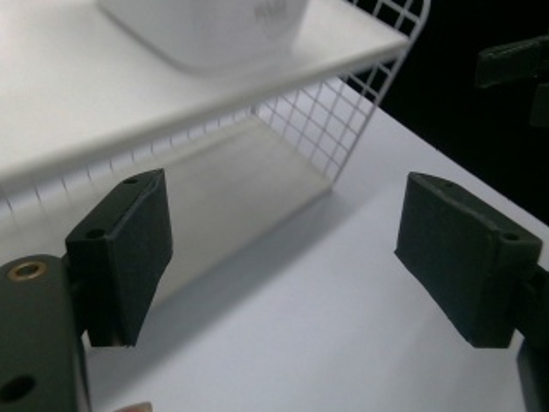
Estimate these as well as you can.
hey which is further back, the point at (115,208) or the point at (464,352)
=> The point at (464,352) is farther.
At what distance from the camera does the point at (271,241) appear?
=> It's 40.3 centimetres away.
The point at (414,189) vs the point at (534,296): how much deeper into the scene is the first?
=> Close to 3.0 centimetres.
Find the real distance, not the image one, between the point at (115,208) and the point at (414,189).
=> roughly 7.6 centimetres
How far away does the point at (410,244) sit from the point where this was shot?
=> Close to 10.5 centimetres.
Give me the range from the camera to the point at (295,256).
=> Maybe 39.9 centimetres.
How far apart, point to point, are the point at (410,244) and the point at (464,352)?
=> About 34.6 centimetres apart.
